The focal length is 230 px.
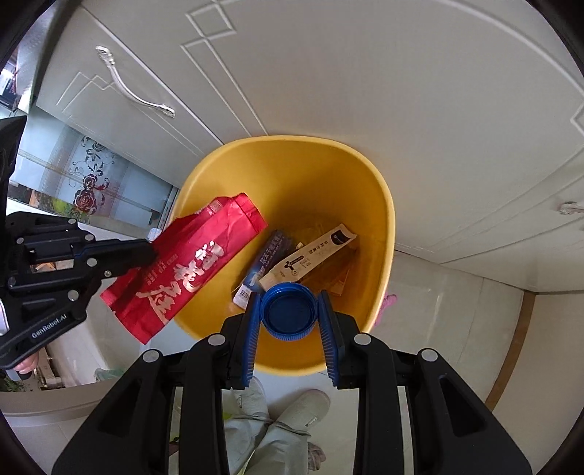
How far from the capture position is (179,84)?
0.153 meters

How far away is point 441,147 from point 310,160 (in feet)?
0.438

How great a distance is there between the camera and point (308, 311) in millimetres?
120

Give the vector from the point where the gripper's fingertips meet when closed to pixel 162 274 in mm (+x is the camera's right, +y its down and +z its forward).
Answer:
(-93, -12, 11)

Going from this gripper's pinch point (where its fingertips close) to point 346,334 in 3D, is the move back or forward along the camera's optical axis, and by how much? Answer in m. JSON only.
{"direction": "back", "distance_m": 0.046}

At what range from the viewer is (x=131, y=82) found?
5.76 inches

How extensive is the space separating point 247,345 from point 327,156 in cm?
18.5

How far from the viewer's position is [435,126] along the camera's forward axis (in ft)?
0.383

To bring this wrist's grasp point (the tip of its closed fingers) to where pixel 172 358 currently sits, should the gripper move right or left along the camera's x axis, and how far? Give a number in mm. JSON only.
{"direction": "left", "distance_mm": 48}

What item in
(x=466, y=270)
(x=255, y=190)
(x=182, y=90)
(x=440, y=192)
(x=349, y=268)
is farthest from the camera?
(x=466, y=270)

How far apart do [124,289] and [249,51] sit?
18.7 centimetres

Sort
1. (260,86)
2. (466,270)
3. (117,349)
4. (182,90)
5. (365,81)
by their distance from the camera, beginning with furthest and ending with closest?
1. (117,349)
2. (466,270)
3. (182,90)
4. (260,86)
5. (365,81)

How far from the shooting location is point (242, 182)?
27.9 cm

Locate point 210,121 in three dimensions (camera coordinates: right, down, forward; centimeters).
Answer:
(-9.2, -13.5, 21.8)

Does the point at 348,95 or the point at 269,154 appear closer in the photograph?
the point at 348,95

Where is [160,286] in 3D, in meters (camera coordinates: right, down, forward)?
(-0.095, 0.033, 0.140)

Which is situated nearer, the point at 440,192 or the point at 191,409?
the point at 191,409

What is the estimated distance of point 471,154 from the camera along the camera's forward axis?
4.75 inches

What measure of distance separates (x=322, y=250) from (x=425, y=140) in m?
0.231

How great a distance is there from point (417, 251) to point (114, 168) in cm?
89.3

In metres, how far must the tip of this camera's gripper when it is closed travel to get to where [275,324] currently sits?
0.018

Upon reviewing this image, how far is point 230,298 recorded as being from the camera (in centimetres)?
29.9

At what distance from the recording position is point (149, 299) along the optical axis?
0.446 feet

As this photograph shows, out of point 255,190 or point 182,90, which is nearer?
point 182,90

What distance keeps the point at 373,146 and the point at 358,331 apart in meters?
0.157

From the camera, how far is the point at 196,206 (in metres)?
0.241

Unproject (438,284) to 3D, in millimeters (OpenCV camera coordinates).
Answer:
(428, 130, 547)
